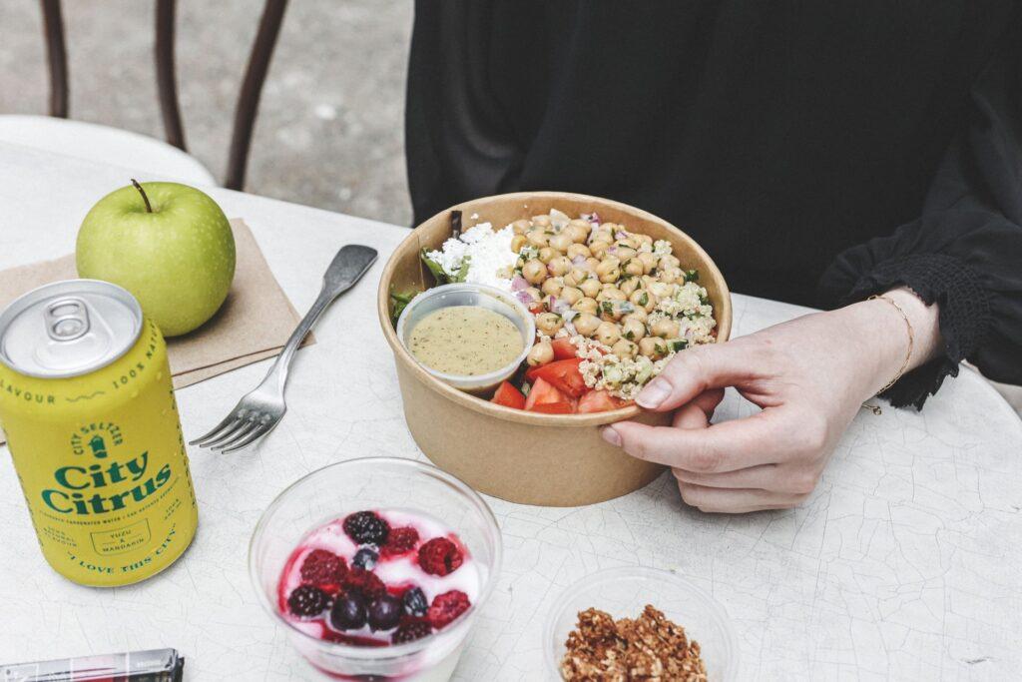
Question: Would the kraft paper bowl at (511,431) go between two walls 6.9 centimeters apart? True or false?
Answer: false

Question: Can you tell whether the green apple is broader than 20 centimeters? True or false?
Answer: false

